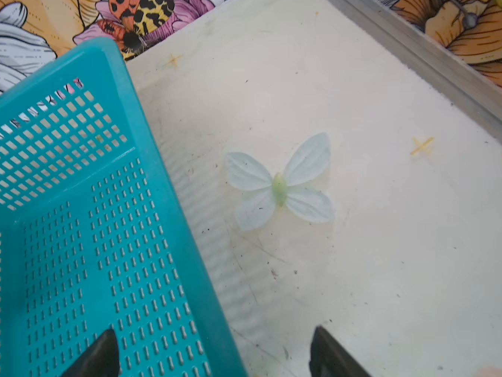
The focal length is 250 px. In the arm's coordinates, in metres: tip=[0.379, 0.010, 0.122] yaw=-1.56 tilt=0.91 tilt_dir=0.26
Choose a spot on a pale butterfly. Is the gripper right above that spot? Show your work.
Pale butterfly: at (279, 187)
Where the gripper would land: (229, 334)
Offset right in the picture ≈ 0.025 m
Offset up in the picture ≈ 0.110 m
Picture right, in the arm's axes = (cos(yaw), sin(yaw)) = (cos(-1.56), sin(-1.56)) = (0.011, -1.000)
Picture up, in the arm's axes = (-sin(yaw), cos(yaw)) = (1.000, 0.011)
Move = offset right * picture right + offset up * picture up = 0.025 * (0.011, -1.000) + 0.110 * (1.000, 0.011) = (0.110, -0.024) m
New position = tip + move = (0.379, 0.010) + (0.110, -0.024) = (0.489, -0.014) m
Length of the move = sqrt(0.110^2 + (-0.024)^2) = 0.113 m
Lined up (within 0.02 m)? 0.113 >= 0.02, so no
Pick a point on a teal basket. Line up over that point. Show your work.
Teal basket: at (166, 194)
Where the gripper would land: (229, 334)
Offset right in the picture ≈ -0.037 m
Offset up in the picture ≈ 0.067 m
Picture right, in the arm's axes = (cos(yaw), sin(yaw)) = (cos(-1.56), sin(-1.56)) = (0.011, -1.000)
Picture up, in the arm's axes = (-sin(yaw), cos(yaw)) = (1.000, 0.011)
Move = offset right * picture right + offset up * picture up = -0.037 * (0.011, -1.000) + 0.067 * (1.000, 0.011) = (0.067, 0.038) m
New position = tip + move = (0.379, 0.010) + (0.067, 0.038) = (0.446, 0.048) m
Length of the move = sqrt(0.067^2 + 0.038^2) = 0.077 m
Lined up before moving (within 0.02 m)? 0.077 >= 0.02, so no
